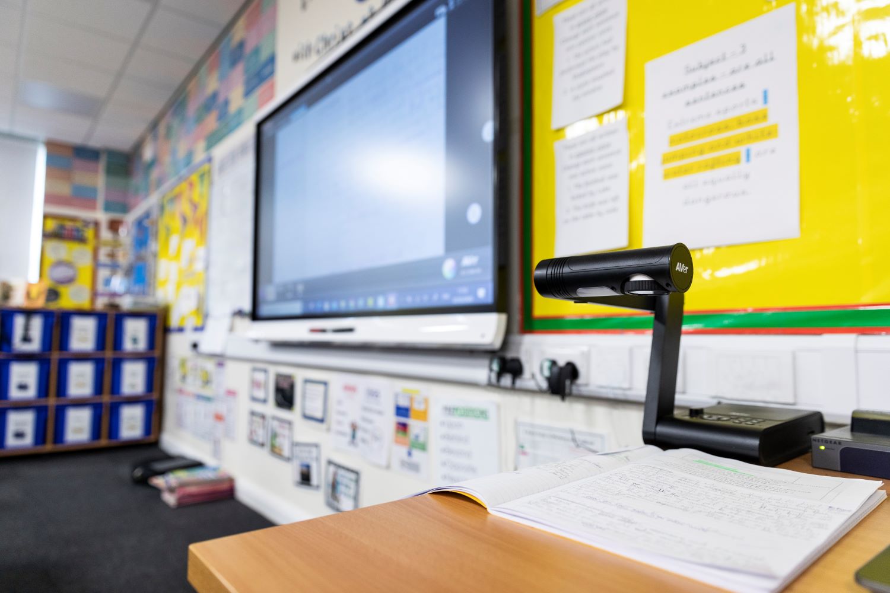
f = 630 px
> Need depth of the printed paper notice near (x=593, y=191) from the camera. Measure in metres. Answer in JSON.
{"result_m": 1.29}
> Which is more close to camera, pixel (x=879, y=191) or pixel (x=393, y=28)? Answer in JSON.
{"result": "pixel (x=879, y=191)"}
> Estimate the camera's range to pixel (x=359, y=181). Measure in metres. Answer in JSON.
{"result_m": 1.78}
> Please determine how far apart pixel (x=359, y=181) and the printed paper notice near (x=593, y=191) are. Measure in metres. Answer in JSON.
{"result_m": 0.74}
